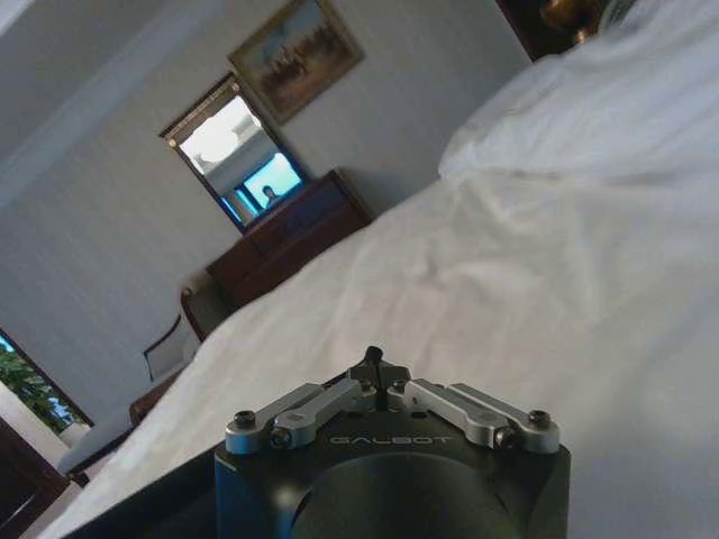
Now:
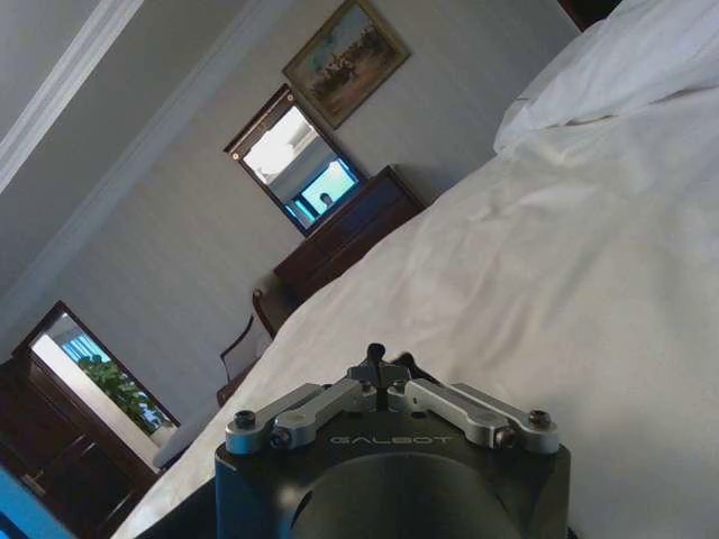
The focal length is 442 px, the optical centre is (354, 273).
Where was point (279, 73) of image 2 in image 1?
[224, 59]
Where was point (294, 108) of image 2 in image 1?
[239, 98]
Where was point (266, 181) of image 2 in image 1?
[203, 171]
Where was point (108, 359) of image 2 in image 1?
[13, 350]
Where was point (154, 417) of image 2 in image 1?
[66, 413]
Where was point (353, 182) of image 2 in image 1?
[297, 181]
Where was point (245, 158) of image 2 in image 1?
[182, 145]
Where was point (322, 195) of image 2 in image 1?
[265, 188]
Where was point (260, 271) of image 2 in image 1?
[191, 266]
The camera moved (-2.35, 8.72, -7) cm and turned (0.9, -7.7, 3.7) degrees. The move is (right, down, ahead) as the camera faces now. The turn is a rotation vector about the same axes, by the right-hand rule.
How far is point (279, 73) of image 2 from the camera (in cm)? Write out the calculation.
Same point in image 1: (224, 59)
Lens distortion: small
Corrected for the turn = (224, 59) rotated by (-0.9, 7.7, -3.7) degrees = (274, 81)
Shift in y = 81 - 73 = 8 px, too small to triangulate
Estimated depth ~ 340.0 cm
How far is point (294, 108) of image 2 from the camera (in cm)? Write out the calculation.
Same point in image 1: (239, 98)
Lens distortion: small
Corrected for the turn = (239, 98) rotated by (-0.9, 7.7, -3.7) degrees = (291, 116)
Shift in y = 116 - 108 = 8 px, too small to triangulate
Estimated depth ~ 342.4 cm
